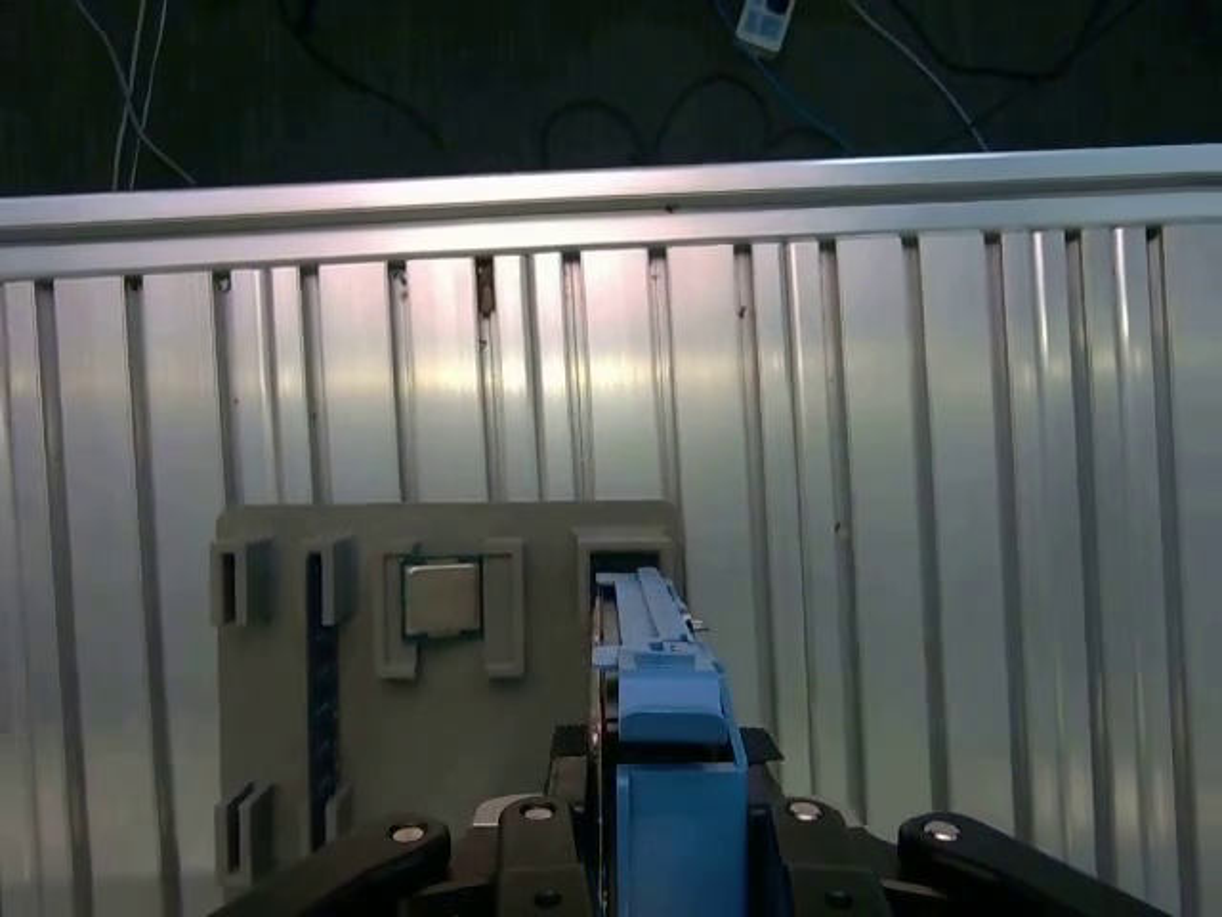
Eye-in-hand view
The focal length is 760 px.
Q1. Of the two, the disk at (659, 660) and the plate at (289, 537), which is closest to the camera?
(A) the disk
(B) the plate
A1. A

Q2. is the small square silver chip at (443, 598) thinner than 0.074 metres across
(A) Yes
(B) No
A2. A

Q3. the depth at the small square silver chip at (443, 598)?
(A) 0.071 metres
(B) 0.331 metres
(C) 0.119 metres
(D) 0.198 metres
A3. B

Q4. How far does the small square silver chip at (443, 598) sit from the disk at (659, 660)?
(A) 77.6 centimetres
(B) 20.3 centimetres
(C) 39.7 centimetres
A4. B

